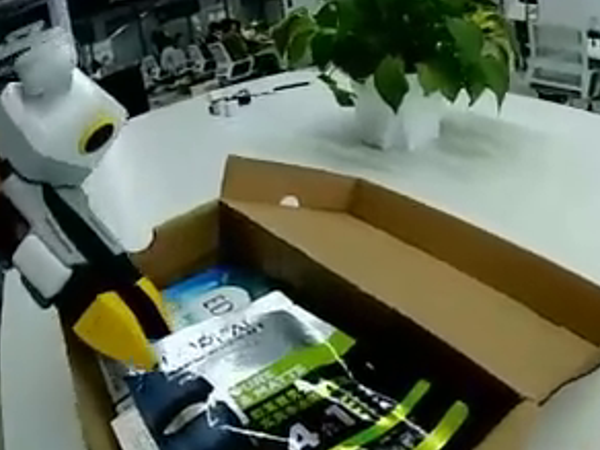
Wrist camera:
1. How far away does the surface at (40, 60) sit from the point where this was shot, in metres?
0.197m
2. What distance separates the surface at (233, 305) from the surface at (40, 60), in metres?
0.216m
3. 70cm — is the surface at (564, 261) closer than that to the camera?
yes
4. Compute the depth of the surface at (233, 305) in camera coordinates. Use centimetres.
31.5cm
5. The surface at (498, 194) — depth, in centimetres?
49.8cm
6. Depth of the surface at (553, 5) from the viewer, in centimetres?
424.0cm
